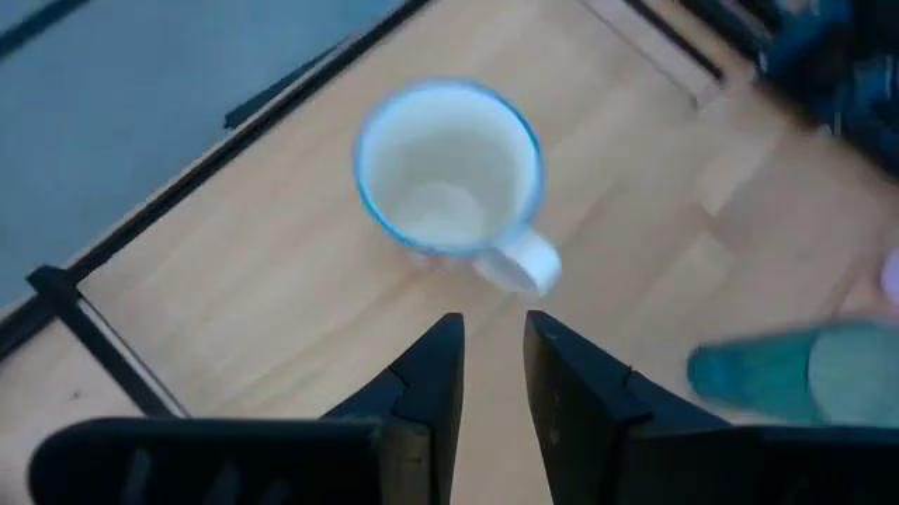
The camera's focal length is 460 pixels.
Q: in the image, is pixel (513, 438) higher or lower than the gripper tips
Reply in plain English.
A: In the image, pixel (513, 438) appears lower than the gripper tips.
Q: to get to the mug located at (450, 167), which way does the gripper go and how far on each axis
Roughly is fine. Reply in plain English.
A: 12 mm left, 20 mm up and 130 mm forward in the hand's frame.
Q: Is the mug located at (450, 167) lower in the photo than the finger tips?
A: No.
